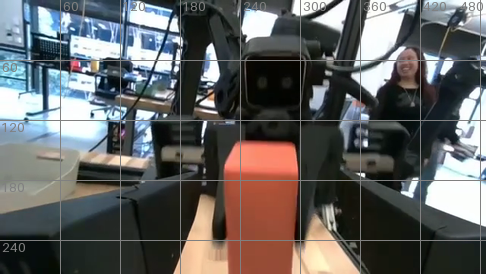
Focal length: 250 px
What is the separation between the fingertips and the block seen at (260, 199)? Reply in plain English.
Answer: The distance from the fingertips to the block seen at (260, 199) is 0.4 in.
